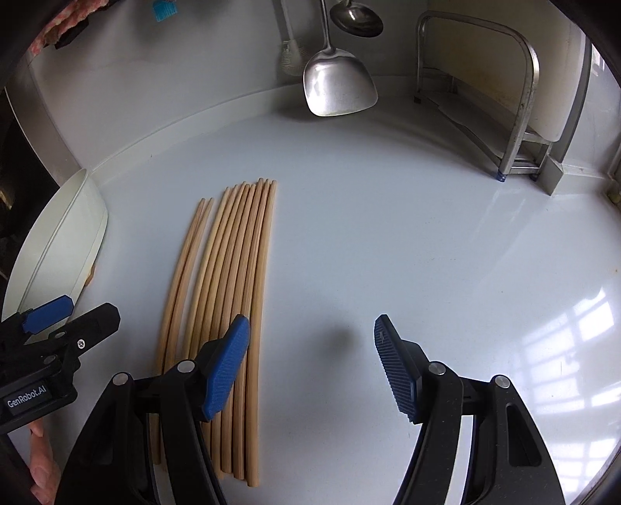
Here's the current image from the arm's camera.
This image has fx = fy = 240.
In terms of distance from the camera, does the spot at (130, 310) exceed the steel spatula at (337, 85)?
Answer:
no
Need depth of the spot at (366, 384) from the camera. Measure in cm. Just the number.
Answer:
11.7
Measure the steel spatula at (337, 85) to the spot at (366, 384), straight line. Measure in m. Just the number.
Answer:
0.310
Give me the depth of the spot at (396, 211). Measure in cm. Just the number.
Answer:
17.8
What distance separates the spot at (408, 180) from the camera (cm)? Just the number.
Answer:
19.6
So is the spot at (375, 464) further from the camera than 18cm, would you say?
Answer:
no
